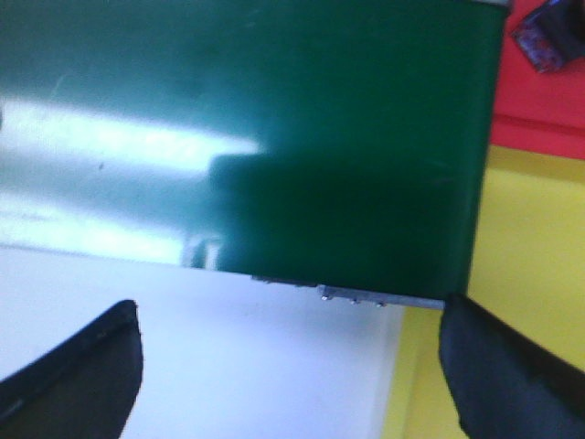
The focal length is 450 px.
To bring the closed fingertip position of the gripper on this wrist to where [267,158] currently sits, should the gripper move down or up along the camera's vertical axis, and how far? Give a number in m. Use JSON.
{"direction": "up", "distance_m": 0.056}

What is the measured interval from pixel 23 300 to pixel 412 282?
0.232m

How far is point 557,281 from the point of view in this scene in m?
0.301

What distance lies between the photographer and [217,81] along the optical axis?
0.686 ft

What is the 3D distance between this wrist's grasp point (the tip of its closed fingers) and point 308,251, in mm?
103

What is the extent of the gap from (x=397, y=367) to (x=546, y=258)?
126mm

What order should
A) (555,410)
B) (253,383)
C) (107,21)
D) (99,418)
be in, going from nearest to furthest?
(555,410), (99,418), (107,21), (253,383)

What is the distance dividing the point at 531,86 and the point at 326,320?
0.656 ft

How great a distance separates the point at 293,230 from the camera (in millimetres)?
217

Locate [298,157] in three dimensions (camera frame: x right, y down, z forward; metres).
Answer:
(0.004, -0.024, 0.215)

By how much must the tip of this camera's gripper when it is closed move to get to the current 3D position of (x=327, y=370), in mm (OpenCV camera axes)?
(22, 74, 178)

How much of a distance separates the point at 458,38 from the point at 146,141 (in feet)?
0.508

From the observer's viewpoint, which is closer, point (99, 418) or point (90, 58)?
point (99, 418)

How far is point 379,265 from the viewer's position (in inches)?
8.74

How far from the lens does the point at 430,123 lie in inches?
8.61

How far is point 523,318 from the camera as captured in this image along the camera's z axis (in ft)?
0.989

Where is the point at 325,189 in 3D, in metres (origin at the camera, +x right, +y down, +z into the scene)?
(0.017, -0.009, 0.217)

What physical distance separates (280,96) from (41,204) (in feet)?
0.393

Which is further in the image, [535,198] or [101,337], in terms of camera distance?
[535,198]

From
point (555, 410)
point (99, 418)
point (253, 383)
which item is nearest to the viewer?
point (555, 410)

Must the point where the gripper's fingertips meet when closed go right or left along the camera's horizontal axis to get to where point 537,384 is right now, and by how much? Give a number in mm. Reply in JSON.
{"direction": "right", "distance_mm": 38}

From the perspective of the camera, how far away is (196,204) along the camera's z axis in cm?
21.3

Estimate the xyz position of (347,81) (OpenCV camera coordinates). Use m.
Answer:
(0.028, -0.060, 0.214)

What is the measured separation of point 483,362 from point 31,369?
0.284ft

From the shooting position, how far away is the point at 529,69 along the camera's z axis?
0.952 feet

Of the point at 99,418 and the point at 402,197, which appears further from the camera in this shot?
the point at 402,197

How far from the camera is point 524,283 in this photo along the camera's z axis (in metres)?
0.299
